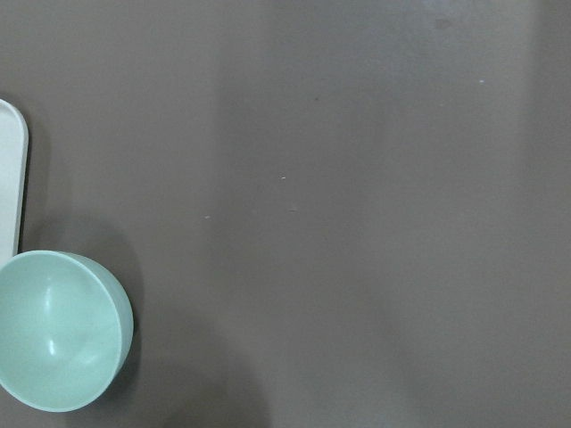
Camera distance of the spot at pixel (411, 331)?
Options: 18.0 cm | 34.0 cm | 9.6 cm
34.0 cm

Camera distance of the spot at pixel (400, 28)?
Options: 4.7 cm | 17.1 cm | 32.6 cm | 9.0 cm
32.6 cm

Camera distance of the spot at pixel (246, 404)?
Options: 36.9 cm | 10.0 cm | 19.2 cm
36.9 cm

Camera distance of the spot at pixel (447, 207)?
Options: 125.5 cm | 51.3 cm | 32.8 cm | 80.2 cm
32.8 cm

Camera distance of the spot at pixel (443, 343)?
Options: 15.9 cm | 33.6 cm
33.6 cm

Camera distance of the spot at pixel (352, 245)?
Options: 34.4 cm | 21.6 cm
34.4 cm

